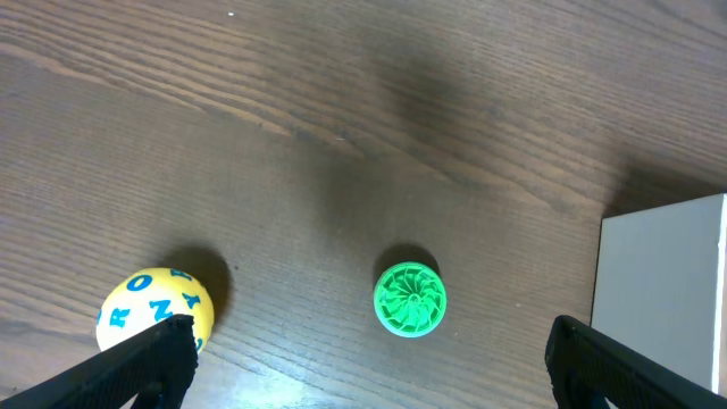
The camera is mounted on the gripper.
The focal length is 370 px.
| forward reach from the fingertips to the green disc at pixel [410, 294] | 5.2 inches. |
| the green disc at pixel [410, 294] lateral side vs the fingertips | Right. |
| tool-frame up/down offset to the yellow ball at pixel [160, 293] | 2.8 inches down. |
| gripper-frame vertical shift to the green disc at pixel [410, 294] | 3.8 inches down. |
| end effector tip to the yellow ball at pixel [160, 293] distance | 6.9 inches. |
